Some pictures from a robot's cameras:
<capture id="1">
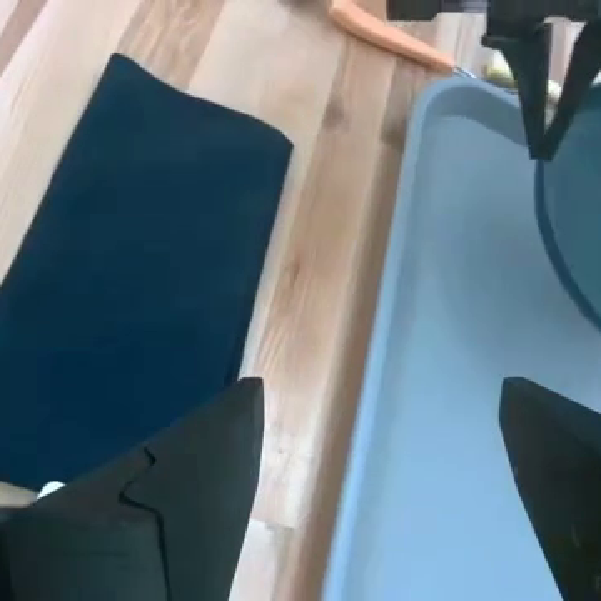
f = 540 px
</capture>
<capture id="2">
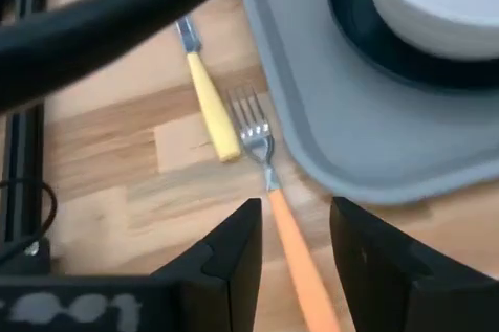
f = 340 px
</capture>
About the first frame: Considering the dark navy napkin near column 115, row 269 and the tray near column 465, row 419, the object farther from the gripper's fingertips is the tray.
